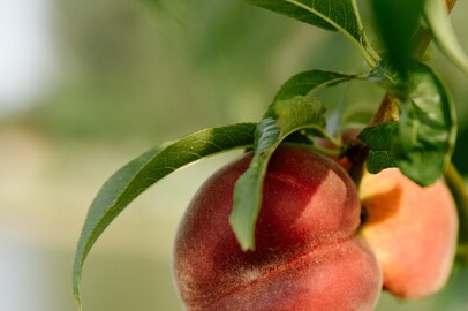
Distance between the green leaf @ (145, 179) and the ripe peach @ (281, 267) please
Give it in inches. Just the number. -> 2.0
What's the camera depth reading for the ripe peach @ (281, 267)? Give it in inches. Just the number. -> 15.5
